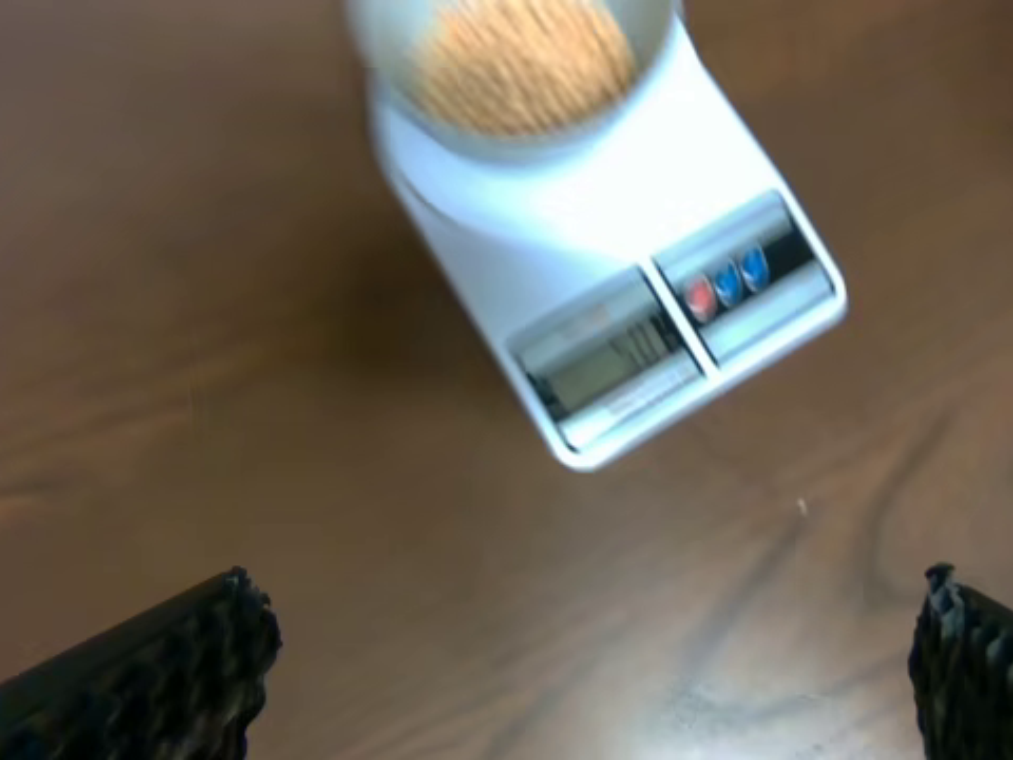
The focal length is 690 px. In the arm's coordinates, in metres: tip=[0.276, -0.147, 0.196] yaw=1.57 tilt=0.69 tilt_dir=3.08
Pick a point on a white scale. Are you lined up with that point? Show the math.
White scale: pixel (632, 256)
Going straight down, the gripper lands at: (569, 570)
Offset right in the picture ~ 0.025 m
Offset up in the picture ~ 0.133 m
Picture right, in the arm's axes = (cos(yaw), sin(yaw)) = (cos(1.57), sin(1.57)) = (0.001, 1.000)
Picture up, in the arm's axes = (-sin(yaw), cos(yaw)) = (-1.000, 0.001)
Move = offset right * picture right + offset up * picture up = 0.025 * (0.001, 1.000) + 0.133 * (-1.000, 0.001) = (-0.133, 0.025) m
Target = tip + move = (0.276, -0.147) + (-0.133, 0.025) = (0.143, -0.122) m
Distance to move = sqrt((-0.133)**2 + 0.025**2) = 0.135 m
Lined up (within 0.02 m)? 0.135 >= 0.02, so no
